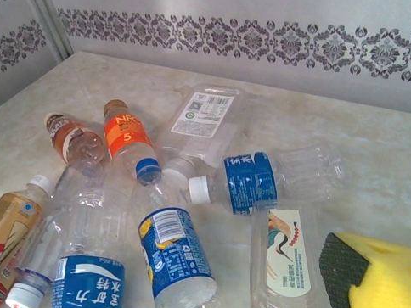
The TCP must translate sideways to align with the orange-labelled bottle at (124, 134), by 4.3 centimetres to the left.
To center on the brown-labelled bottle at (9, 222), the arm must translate left.
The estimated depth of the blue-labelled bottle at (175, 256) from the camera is 29.3 centimetres.
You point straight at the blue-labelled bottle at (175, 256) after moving 1.5 centimetres to the right and 16.0 centimetres down.
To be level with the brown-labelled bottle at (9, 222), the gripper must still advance 21.8 centimetres.
